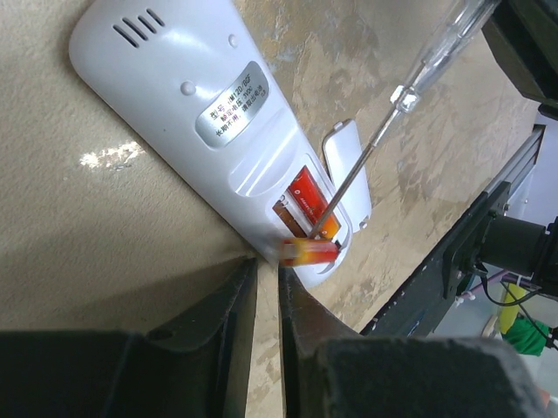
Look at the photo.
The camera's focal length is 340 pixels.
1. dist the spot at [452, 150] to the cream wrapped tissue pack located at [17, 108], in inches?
Not visible
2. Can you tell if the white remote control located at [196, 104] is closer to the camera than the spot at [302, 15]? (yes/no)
Yes
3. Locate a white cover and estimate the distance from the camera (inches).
[343, 147], 6.8 inches
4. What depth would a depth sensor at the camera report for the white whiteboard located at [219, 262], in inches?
White whiteboard not visible
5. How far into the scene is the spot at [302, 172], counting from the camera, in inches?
5.1
